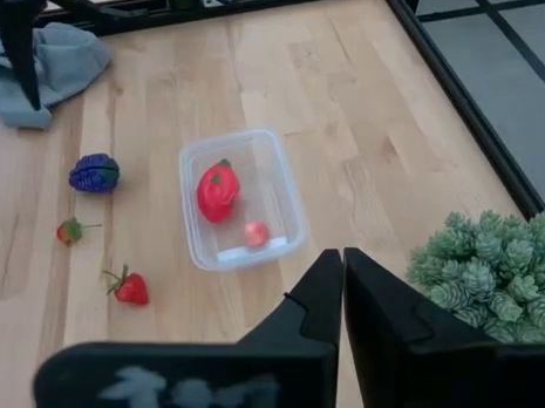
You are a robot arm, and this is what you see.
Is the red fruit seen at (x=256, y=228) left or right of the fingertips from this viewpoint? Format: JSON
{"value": "left"}
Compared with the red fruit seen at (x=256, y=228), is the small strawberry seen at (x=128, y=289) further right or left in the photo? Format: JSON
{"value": "left"}
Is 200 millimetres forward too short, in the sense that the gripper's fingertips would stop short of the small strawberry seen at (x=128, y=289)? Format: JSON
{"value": true}
